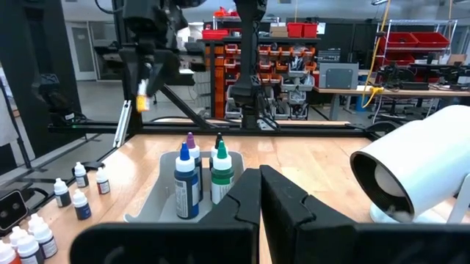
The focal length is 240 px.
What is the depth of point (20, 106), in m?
2.153
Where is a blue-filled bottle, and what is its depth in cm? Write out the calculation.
Pixel: (186, 182)
Edges: (175, 181), (198, 180)
Size in pixels = √((198 − 175)² + (181 − 180)²) = 23 px
Real size ≈ 3.3 cm
Distance = focal length × real size ÷ size in pixels = 240 × 3.3 ÷ 23 = 34.4 cm
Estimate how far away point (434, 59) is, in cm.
352.9
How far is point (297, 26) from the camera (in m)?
2.086
